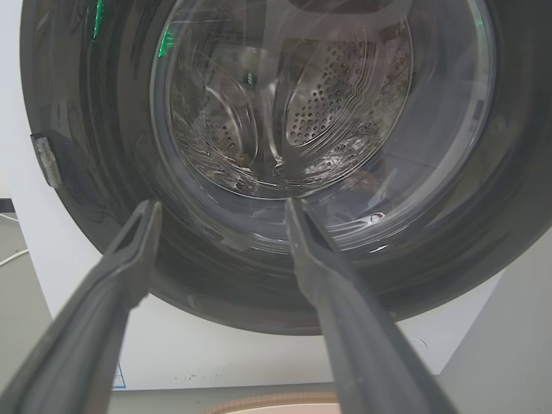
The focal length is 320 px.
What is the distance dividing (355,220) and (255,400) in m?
0.256

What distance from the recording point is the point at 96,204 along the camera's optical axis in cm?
28.6

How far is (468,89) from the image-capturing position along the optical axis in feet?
1.052

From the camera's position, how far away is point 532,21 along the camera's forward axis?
0.259 m

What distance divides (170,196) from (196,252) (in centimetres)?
6.8

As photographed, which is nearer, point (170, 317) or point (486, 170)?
point (486, 170)

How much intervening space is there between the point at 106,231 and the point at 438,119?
363 millimetres

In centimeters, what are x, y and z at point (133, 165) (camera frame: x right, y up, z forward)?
(-13.6, 4.0, 28.9)

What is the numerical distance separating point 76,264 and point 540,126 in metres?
0.489

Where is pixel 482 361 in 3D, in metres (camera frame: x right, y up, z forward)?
(0.394, -0.298, 0.676)

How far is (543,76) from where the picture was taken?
280 millimetres

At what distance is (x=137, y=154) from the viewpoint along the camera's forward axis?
0.945 feet

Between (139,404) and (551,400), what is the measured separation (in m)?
0.719

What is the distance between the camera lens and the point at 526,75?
28.2 centimetres

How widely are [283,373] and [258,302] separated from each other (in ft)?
0.762

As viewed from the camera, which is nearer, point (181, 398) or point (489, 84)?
point (489, 84)

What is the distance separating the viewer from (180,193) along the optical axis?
13.05 inches

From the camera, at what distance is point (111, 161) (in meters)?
0.276

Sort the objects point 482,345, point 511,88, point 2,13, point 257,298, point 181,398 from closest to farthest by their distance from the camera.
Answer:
point 2,13
point 511,88
point 257,298
point 181,398
point 482,345

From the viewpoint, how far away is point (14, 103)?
251mm

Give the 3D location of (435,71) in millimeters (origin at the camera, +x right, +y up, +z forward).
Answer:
(161, 138, 339)

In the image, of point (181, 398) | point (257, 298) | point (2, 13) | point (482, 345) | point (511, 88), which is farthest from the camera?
point (482, 345)

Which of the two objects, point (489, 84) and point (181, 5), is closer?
point (181, 5)
